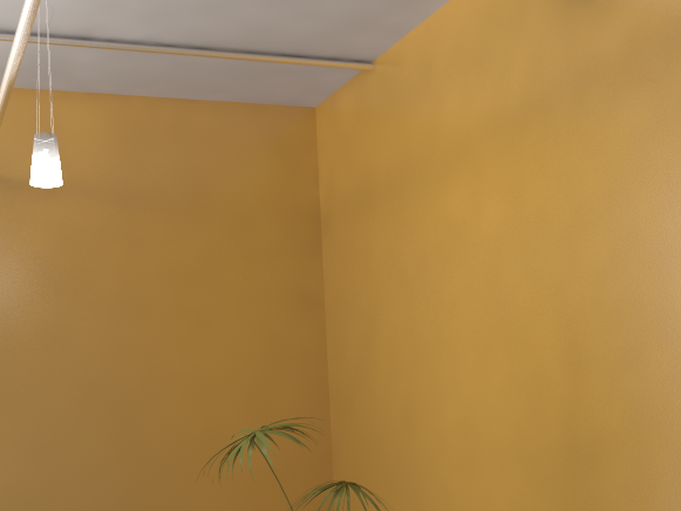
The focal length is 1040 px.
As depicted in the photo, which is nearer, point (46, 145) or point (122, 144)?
point (46, 145)

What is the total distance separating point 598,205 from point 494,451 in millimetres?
1636

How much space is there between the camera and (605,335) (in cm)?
516

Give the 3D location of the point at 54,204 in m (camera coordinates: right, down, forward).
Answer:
(-2.13, -0.38, 7.65)

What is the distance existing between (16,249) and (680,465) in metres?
4.89

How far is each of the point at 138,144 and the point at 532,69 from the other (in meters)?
3.40

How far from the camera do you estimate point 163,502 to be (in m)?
7.60

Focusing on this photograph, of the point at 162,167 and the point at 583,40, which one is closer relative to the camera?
the point at 583,40

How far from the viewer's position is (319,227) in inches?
334

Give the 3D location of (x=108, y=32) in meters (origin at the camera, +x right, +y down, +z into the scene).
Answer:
(-1.51, -1.45, 6.75)

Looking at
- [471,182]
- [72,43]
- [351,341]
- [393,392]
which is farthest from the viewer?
[351,341]

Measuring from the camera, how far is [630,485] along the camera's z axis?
496 centimetres

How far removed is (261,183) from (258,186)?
5cm

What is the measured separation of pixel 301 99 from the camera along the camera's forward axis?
27.6 feet

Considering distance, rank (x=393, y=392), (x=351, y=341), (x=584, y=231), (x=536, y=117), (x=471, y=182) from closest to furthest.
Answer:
(x=584, y=231), (x=536, y=117), (x=471, y=182), (x=393, y=392), (x=351, y=341)

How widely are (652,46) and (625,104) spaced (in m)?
0.30

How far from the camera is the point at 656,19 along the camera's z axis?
4.89 m

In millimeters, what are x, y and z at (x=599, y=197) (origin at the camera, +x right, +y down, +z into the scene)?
(1262, -280, 5230)

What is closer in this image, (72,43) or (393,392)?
(72,43)

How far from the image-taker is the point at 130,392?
764 centimetres

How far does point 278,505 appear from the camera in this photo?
7.96 meters

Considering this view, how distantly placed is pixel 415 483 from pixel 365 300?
1455mm

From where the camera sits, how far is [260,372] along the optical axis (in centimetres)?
807
